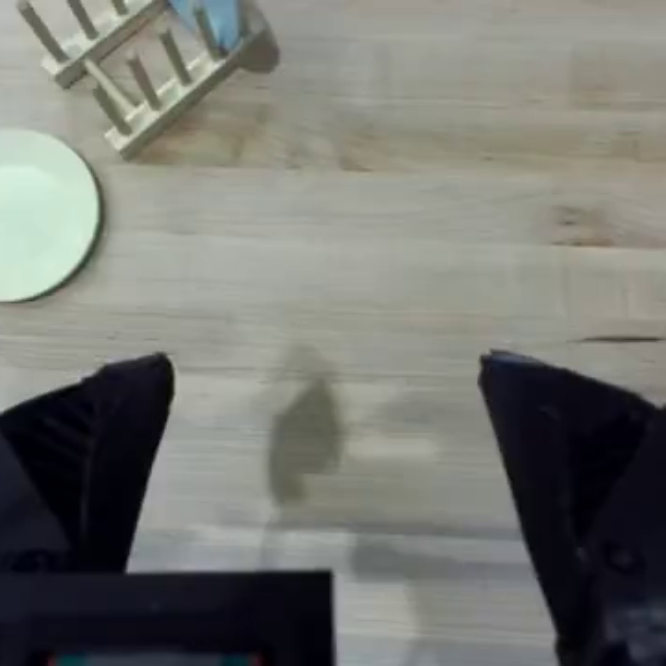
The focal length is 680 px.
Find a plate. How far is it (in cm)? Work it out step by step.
Position in the image: (12, 202)
Edges: (11, 130), (11, 300)
Span in pixels = 300 - 130 = 170 px
Physical span ≈ 11.5 cm
Depth = focal length · physical span / span in pixels = 680 · 11.5 / 170 = 46.0 cm
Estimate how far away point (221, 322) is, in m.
0.425
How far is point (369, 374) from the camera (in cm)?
41.5
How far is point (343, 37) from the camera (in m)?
0.453
